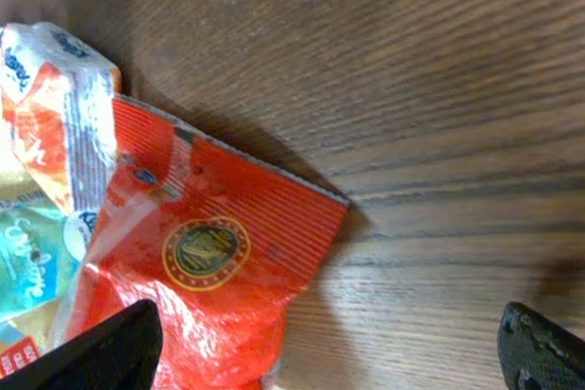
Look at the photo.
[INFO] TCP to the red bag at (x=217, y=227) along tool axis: 0.041 meters.
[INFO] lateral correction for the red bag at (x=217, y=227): Left 0.037 meters.
